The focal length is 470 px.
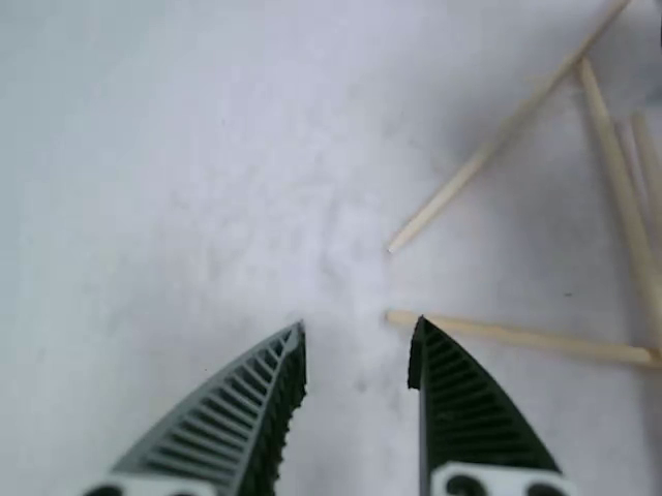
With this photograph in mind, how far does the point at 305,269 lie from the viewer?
17.6 centimetres

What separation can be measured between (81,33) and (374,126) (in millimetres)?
161

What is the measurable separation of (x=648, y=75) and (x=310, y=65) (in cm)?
12.8

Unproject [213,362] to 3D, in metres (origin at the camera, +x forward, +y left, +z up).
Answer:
(0.175, 0.040, -0.044)

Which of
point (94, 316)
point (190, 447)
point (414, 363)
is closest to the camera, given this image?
point (190, 447)

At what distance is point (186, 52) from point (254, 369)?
6.59 inches

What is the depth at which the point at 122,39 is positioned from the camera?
229 millimetres

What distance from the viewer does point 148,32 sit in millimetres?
227

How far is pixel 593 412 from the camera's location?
0.477 ft

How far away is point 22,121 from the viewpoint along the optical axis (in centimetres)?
22.8

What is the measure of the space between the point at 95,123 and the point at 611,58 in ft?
0.71

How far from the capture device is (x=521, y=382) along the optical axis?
5.99 inches

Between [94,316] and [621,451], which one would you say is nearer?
[621,451]

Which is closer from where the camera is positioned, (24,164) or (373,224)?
(373,224)

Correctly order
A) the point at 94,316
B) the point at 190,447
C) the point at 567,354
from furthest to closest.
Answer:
the point at 94,316
the point at 567,354
the point at 190,447

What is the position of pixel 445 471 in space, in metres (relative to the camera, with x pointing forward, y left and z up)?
(0.074, -0.019, -0.036)

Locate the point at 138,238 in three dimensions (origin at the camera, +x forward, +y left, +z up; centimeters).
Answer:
(19.6, 7.6, 0.2)

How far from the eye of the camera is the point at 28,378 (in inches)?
7.45

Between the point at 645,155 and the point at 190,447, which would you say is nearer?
the point at 190,447

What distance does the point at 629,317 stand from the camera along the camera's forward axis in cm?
15.0

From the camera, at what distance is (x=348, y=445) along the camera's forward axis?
15.8cm

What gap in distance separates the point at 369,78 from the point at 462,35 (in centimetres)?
4.0

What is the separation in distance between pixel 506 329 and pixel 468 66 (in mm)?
102
